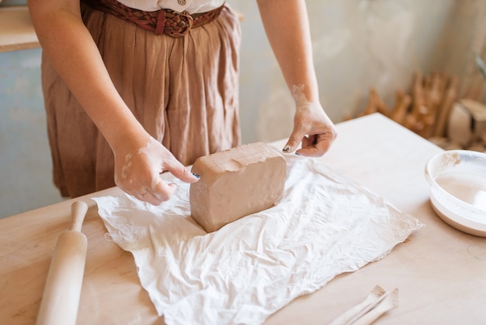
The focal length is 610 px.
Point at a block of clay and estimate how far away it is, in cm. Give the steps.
Location: (236, 184)
Edge pixels: (191, 209), (284, 158)
Apparent size = √((284 - 191)² + (209 - 158)²) = 106 px
Actual size ≈ 18.0 cm
Depth = focal length · actual size / apparent size = 610 · 18.0 / 106 = 103.6 cm
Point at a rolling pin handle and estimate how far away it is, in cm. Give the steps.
Location: (78, 214)
Edge pixels: (74, 230), (81, 200)
Apparent size = √((81 - 74)² + (230 - 200)²) = 31 px
Actual size ≈ 5.1 cm
Depth = focal length · actual size / apparent size = 610 · 5.1 / 31 = 100.4 cm
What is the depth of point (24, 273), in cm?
95.4
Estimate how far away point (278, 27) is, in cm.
118.9
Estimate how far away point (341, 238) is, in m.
1.03
